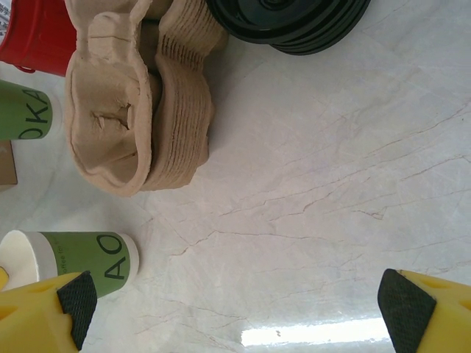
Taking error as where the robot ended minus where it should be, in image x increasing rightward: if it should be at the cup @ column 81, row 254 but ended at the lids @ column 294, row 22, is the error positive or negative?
positive
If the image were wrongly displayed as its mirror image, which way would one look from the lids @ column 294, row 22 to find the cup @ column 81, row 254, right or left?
right
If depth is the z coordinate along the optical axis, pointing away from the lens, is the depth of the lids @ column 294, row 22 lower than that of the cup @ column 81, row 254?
yes
